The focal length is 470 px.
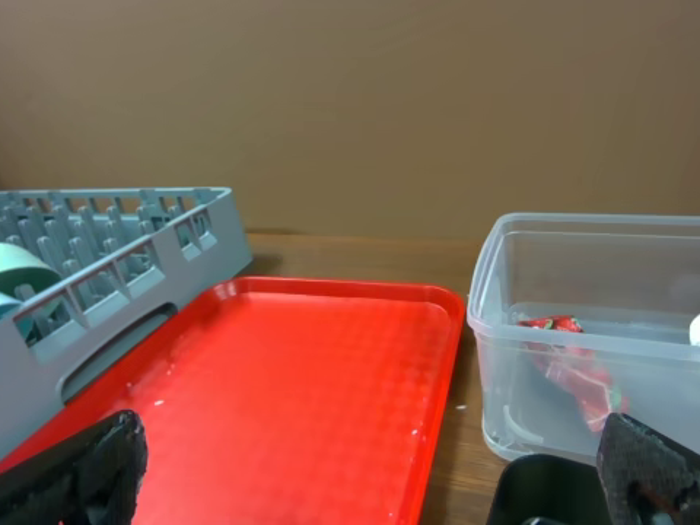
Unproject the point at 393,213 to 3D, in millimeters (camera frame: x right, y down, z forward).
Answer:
(60, -67, 645)

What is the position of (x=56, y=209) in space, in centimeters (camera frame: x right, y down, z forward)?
(-43.0, -7.8, 71.1)

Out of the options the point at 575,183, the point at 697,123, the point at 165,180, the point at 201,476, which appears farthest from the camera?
the point at 165,180

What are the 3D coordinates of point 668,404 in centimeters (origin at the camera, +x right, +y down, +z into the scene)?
(17.0, 7.6, 24.2)

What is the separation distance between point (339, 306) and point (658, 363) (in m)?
0.319

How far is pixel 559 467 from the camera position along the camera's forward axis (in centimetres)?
24.7

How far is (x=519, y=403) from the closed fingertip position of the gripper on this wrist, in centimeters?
22.6

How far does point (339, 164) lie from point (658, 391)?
48.4cm

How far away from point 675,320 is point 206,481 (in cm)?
39.1

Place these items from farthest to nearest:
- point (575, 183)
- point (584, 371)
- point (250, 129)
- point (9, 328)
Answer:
point (250, 129) > point (575, 183) > point (9, 328) > point (584, 371)

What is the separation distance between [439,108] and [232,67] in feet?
0.944

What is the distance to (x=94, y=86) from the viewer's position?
74.9 centimetres

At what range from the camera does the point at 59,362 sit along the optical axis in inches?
15.96

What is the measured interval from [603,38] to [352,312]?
14.90 inches

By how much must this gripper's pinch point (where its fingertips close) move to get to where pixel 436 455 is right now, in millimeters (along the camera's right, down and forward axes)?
(55, 96, 221)

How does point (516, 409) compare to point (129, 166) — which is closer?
point (516, 409)

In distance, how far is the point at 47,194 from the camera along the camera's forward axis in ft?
2.440

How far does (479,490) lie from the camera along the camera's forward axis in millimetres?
287

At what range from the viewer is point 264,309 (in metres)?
0.521

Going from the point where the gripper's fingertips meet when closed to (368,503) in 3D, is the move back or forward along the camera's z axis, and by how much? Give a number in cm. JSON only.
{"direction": "forward", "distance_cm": 19.3}

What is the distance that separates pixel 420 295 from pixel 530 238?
0.438ft

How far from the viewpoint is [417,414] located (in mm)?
349

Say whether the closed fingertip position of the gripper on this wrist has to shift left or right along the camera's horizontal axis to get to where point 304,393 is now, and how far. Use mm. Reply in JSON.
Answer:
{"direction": "left", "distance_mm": 41}

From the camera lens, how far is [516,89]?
51.6 cm

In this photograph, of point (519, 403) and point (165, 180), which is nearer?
point (519, 403)

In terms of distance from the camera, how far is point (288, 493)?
0.992 feet

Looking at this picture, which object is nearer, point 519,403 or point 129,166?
point 519,403
